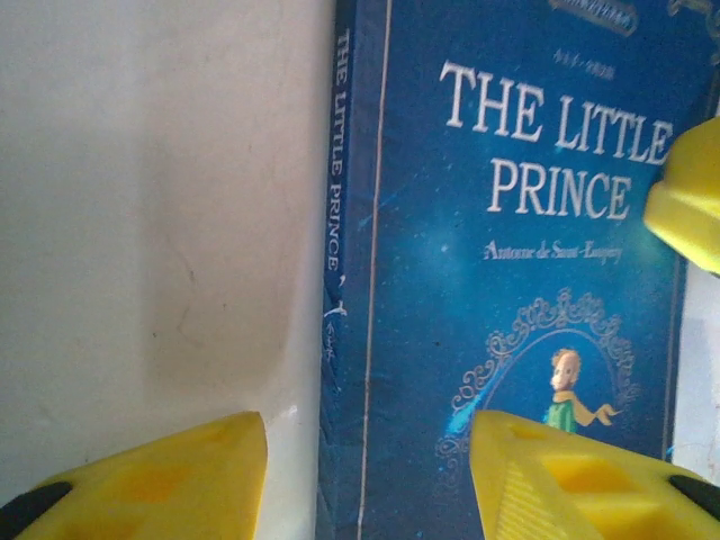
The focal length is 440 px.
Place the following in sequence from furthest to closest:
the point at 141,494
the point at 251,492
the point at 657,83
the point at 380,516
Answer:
the point at 657,83 > the point at 380,516 > the point at 251,492 > the point at 141,494

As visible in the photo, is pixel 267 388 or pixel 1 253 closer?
pixel 1 253

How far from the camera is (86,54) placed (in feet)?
0.235

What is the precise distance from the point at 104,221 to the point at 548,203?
11.1cm

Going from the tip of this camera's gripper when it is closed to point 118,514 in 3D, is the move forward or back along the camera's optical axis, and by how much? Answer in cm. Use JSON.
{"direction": "back", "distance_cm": 3.5}

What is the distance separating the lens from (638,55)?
0.453 feet

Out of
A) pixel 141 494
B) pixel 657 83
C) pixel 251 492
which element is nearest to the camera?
pixel 141 494

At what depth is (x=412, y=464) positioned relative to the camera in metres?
0.115

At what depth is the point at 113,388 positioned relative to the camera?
81 millimetres

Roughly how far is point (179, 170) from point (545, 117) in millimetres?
96

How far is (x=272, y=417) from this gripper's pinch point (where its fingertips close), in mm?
22

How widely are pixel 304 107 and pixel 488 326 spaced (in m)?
0.074

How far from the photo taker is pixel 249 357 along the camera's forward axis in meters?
0.094

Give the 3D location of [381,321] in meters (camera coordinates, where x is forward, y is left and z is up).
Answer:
(0.103, -0.005, -0.012)

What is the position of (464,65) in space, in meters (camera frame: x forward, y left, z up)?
(0.104, -0.025, 0.048)

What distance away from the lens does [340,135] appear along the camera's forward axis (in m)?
0.094

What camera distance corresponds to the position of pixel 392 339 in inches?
4.16

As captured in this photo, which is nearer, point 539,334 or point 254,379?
point 254,379

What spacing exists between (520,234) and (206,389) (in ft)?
0.294

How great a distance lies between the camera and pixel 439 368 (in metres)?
0.114

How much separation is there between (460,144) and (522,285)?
0.045 m

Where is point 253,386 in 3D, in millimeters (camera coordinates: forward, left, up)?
(95, 23, -25)

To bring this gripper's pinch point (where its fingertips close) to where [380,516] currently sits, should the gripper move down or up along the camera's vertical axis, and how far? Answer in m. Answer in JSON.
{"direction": "down", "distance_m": 0.028}

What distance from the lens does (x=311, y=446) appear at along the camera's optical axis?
10.5 centimetres

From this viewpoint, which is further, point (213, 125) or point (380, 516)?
point (380, 516)

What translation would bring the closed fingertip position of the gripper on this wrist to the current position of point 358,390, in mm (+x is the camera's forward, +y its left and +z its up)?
(10, 2, 7)

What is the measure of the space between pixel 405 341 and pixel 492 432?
0.108 feet
